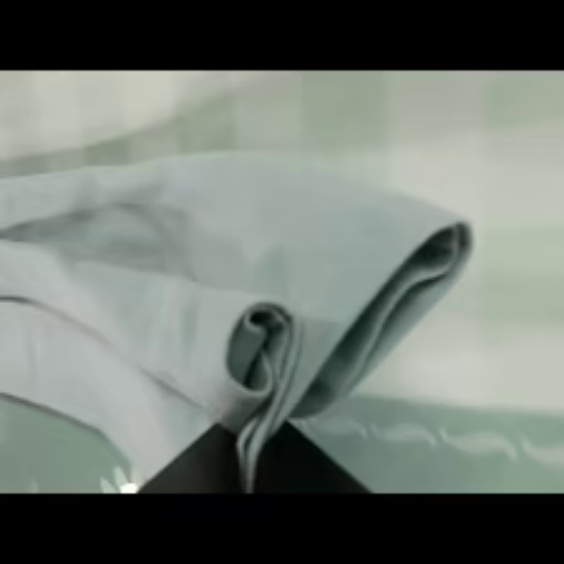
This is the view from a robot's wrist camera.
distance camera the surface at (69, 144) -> 37.1 centimetres.
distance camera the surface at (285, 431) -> 17.2 centimetres.
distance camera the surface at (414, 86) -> 23.4 centimetres.
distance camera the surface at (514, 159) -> 22.1 centimetres.
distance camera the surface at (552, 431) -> 24.4 centimetres.
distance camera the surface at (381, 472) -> 29.6 centimetres.
